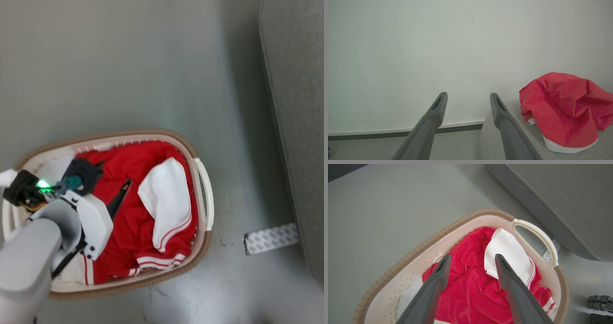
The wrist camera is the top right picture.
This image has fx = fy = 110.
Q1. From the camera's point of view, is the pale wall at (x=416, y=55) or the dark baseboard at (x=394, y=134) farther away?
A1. The dark baseboard

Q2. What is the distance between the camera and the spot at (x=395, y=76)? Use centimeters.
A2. 51.5 centimeters

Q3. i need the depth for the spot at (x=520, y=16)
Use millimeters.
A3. 443 millimeters

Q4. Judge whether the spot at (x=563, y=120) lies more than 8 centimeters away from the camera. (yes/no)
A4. Yes

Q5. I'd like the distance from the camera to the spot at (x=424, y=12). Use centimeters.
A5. 41.9 centimeters

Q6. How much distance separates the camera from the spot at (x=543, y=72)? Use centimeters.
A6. 55.6 centimeters

